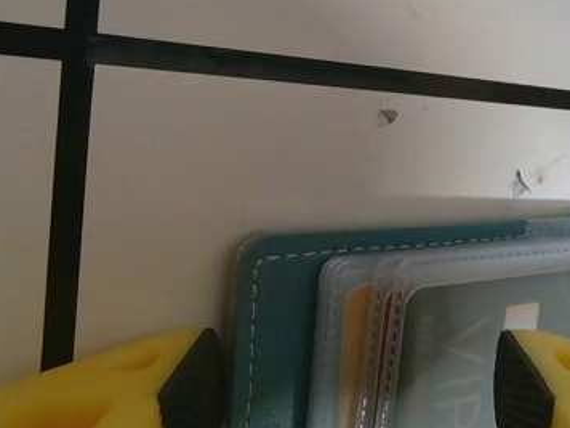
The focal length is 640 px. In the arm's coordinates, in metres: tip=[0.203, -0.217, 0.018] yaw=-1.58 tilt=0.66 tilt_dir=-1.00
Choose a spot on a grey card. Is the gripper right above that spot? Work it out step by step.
Grey card: pixel (481, 380)
Spot straight below the gripper: (340, 344)
Error right in the image ~ 0.026 m
Error up in the image ~ -0.012 m
Image right, in the arm's axes = (cos(yaw), sin(yaw)) = (cos(-1.58), sin(-1.58)) = (-0.009, -1.000)
Image up, in the arm's axes = (-sin(yaw), cos(yaw)) = (1.000, -0.009)
Move = error right * image right + error up * image up = 0.026 * (-0.009, -1.000) + (-0.012) * (1.000, -0.009) = (-0.012, -0.026) m
Goal = tip + move = (0.203, -0.217) + (-0.012, -0.026) = (0.191, -0.243) m
Length of the move = sqrt((-0.012)**2 + (-0.026)**2) = 0.029 m
Lined up (within 0.02 m)? 0.029 >= 0.02, so no
